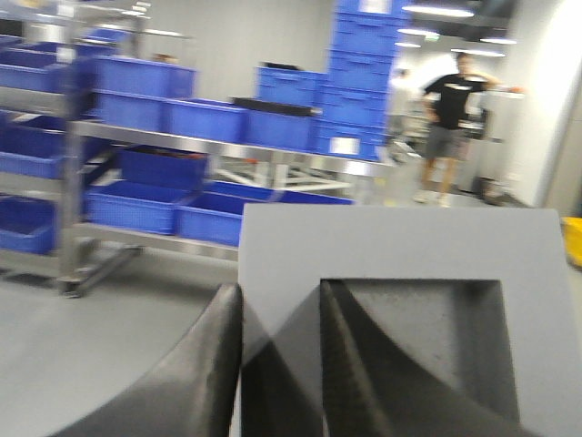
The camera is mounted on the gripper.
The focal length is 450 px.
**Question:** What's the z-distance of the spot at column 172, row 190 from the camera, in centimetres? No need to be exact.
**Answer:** 248 centimetres

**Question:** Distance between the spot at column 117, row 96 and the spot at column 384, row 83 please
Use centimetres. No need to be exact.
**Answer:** 121 centimetres

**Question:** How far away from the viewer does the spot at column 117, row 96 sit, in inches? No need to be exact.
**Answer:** 81 inches

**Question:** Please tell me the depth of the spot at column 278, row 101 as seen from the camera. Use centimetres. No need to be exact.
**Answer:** 213 centimetres

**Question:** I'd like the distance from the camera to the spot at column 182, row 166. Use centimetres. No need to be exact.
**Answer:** 246 centimetres

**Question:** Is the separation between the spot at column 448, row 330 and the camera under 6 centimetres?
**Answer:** no

